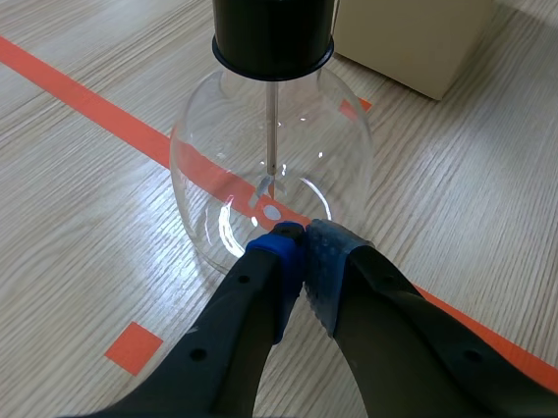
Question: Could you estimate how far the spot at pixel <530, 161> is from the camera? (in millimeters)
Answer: 261 millimeters.

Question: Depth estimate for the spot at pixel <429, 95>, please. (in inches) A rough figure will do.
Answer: 11 inches.

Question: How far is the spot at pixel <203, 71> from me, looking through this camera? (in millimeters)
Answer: 298 millimeters.

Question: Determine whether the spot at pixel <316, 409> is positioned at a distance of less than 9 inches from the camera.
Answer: Yep.

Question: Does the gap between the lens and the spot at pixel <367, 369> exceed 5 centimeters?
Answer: Yep.

